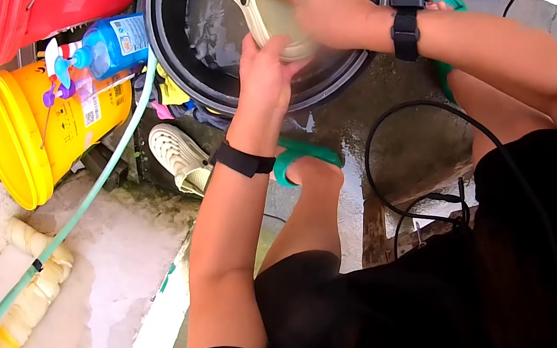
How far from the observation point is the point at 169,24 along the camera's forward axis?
41.1 centimetres

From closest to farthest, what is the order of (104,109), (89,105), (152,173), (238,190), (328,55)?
(238,190), (328,55), (89,105), (104,109), (152,173)

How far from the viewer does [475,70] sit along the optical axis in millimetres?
183

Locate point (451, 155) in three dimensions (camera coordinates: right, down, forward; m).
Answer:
(0.453, -0.050, 0.616)

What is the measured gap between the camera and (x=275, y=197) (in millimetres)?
794

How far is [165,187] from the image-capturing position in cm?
84.3

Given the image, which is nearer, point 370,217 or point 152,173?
point 370,217

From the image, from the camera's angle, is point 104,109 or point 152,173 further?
point 152,173

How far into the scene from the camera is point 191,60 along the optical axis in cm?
46.7

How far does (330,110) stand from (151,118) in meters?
0.511

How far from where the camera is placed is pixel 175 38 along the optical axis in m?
0.439

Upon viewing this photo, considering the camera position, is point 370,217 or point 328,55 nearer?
point 328,55

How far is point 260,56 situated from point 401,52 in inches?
6.63

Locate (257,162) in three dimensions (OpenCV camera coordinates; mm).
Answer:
(-25, -14, 321)

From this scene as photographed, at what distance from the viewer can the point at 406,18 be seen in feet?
0.684

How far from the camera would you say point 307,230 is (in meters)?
0.424

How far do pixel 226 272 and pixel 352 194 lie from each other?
54.1 cm

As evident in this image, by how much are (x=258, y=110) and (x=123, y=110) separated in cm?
53.2

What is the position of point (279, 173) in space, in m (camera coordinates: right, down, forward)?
(0.003, -0.002, 0.634)

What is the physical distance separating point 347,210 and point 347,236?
0.329 feet

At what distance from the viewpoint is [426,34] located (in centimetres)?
20.1

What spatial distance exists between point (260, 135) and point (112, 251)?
1.789 feet

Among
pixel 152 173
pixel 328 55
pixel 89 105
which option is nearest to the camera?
pixel 328 55
